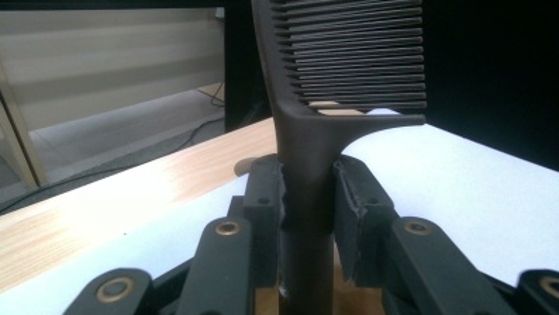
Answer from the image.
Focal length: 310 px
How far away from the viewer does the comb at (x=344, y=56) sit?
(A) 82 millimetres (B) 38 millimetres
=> (A)
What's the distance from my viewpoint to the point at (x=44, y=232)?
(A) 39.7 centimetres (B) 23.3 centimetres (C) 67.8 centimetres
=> (B)
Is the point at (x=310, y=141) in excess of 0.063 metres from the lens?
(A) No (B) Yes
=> (B)
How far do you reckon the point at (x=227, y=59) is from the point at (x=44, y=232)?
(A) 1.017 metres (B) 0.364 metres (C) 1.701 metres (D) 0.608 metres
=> (A)
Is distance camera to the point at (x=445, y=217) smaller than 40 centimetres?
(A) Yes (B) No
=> (A)
